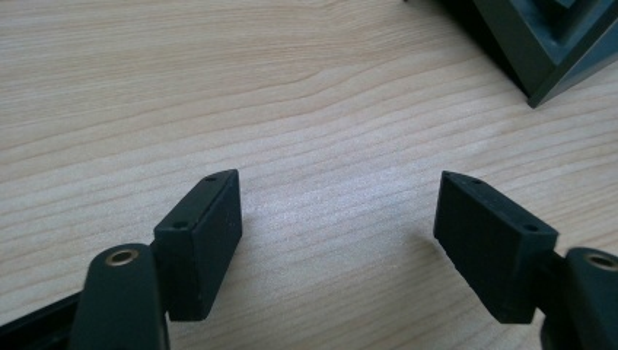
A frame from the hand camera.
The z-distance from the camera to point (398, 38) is 6.4in.
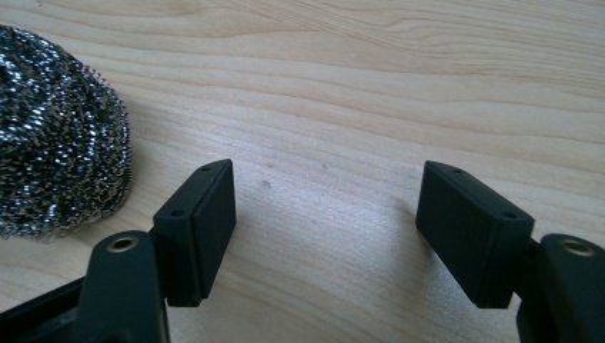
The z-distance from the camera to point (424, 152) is 4.8in.
